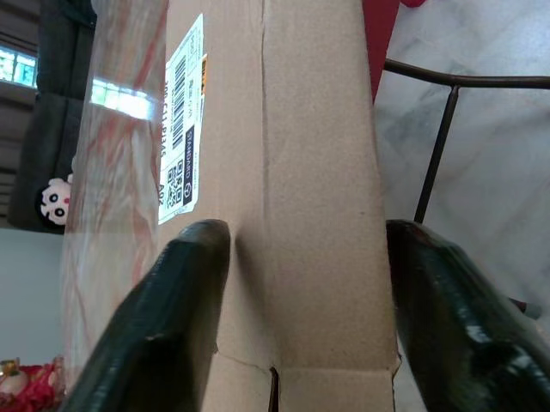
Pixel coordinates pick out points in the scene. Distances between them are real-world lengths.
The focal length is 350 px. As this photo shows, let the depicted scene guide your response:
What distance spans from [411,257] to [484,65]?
0.859 meters

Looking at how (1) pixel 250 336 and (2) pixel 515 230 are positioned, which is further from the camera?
(2) pixel 515 230

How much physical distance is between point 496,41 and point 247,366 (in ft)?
2.921

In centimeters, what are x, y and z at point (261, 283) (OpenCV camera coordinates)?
(-0.5, 2.1, 9.4)

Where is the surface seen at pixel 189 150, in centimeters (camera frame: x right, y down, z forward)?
(-4.2, -2.5, 16.3)

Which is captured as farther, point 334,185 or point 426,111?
point 426,111

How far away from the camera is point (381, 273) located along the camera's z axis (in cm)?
7.6

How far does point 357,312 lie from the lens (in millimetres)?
78

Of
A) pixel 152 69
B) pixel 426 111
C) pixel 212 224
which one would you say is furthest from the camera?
pixel 426 111

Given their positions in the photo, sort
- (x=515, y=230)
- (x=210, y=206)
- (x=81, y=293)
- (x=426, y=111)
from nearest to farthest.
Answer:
(x=210, y=206) → (x=81, y=293) → (x=515, y=230) → (x=426, y=111)

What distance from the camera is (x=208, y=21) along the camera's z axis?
0.153 meters

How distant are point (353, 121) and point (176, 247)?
51mm

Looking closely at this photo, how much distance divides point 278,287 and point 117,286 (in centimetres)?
21.6

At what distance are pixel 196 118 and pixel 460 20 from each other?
0.887m

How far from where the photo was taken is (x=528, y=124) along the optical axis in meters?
0.696

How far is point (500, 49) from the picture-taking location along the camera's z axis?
734 millimetres

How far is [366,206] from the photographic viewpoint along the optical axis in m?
0.081

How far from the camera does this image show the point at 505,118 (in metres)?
0.728

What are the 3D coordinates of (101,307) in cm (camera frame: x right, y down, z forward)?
(-14.8, 8.7, 29.1)

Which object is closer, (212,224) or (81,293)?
(212,224)

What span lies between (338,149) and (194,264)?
0.044 metres

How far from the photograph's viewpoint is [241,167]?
112 millimetres

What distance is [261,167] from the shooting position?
3.96 inches
